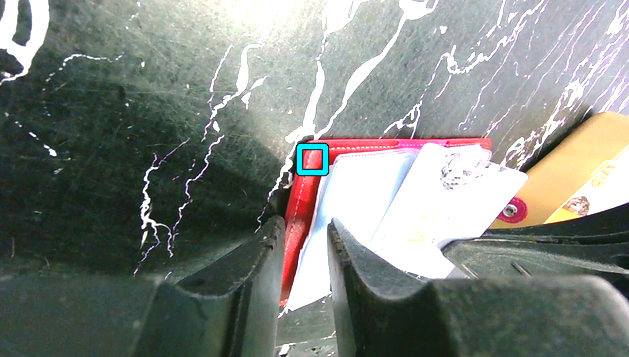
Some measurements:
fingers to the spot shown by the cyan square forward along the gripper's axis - 1.3 cm.
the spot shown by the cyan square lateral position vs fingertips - Right: 0.4 cm.
